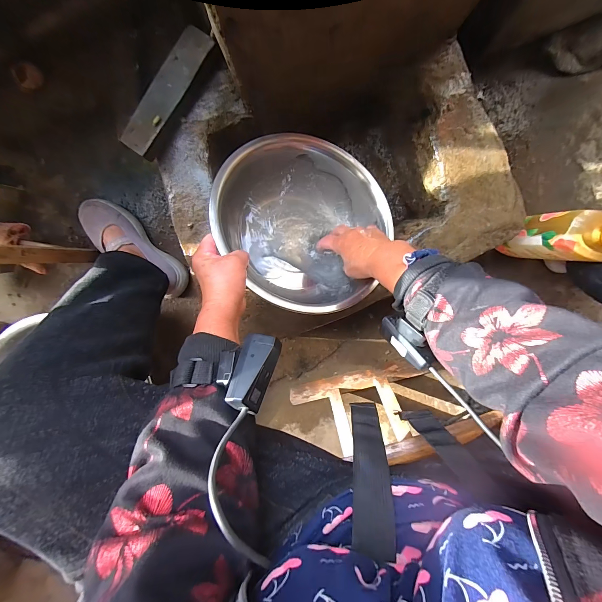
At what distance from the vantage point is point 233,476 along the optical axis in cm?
23.0

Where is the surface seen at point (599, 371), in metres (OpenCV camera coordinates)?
(0.173, 0.041, 0.167)

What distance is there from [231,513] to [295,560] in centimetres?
5.7

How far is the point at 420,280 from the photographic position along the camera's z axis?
0.281 meters

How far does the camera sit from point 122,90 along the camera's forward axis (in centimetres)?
55.2

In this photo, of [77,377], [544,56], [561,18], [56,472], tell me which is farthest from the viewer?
[544,56]

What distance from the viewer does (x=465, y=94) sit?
0.451 meters

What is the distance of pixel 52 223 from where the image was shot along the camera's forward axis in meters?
0.610

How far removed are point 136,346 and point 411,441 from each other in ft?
1.199

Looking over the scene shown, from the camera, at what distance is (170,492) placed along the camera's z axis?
0.206 meters

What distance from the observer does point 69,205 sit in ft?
1.973

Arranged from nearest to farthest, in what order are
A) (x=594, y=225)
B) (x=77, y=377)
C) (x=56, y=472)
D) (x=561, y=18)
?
(x=56, y=472)
(x=77, y=377)
(x=594, y=225)
(x=561, y=18)

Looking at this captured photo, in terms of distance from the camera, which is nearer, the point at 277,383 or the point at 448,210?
the point at 448,210

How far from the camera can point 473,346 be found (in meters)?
0.229

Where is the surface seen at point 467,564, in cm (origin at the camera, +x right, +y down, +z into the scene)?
(8.5, 13.4, 14.5)

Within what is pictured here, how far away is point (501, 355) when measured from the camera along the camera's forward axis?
210mm

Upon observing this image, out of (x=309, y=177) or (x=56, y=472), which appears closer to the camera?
(x=56, y=472)

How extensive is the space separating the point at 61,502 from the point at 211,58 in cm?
57.2

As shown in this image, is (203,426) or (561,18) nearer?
(203,426)

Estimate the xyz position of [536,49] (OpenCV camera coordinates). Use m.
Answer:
(0.452, -0.482, 0.550)

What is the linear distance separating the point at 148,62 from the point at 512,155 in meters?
0.753

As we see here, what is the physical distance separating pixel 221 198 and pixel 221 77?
23.9 centimetres

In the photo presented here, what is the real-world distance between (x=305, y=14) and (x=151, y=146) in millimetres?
286
